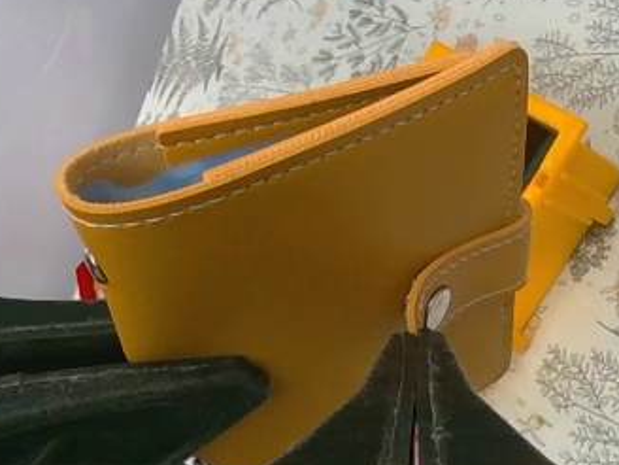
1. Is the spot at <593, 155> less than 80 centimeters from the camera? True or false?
true
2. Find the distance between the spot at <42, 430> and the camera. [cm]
around 13.2 centimeters
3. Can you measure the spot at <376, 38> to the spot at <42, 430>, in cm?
around 49.2 centimeters
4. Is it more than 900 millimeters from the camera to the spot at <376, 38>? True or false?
false
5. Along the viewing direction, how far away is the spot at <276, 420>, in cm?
around 15.8 centimeters
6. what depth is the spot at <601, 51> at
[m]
around 0.430 meters
